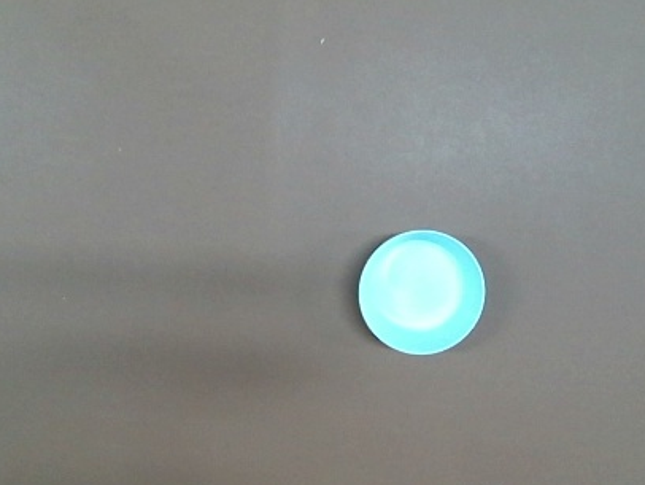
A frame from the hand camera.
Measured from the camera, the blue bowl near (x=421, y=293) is 62.3 cm away.
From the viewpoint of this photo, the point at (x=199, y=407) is 66.0 cm away.
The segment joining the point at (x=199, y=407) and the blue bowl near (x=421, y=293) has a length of 27.0 cm.
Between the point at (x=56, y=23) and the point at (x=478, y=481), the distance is 64.7 cm.
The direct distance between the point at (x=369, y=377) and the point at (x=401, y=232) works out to 15.7 cm.
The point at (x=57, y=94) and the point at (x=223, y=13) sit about 18.7 cm from each other.
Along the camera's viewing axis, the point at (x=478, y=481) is 65.0 cm out.
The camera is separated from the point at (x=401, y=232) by 62.9 cm.
